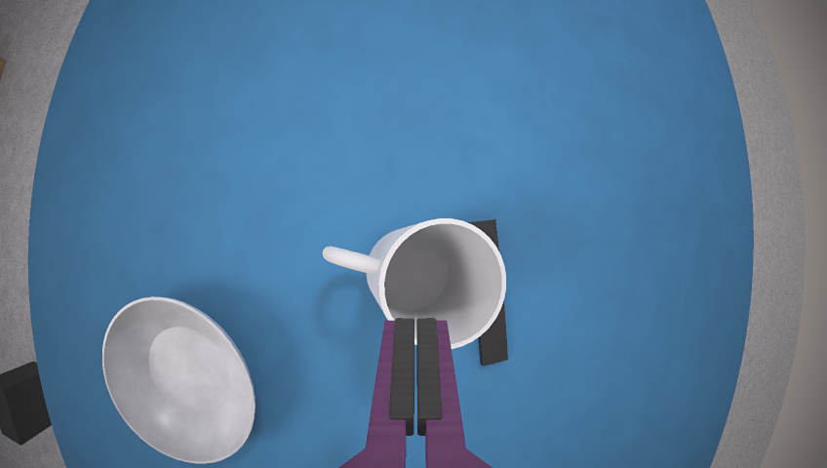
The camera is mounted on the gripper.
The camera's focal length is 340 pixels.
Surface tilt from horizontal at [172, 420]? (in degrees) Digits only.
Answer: 39
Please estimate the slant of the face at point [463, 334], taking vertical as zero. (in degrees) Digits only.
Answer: 1
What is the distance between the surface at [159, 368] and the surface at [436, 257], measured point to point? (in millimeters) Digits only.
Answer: 296
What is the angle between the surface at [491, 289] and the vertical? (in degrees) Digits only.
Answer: 0
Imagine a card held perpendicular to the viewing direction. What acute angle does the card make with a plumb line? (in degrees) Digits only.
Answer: 78
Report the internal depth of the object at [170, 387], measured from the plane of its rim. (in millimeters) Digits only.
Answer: 39
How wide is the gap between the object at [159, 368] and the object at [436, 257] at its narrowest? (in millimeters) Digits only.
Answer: 106
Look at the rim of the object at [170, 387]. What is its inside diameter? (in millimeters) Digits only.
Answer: 155
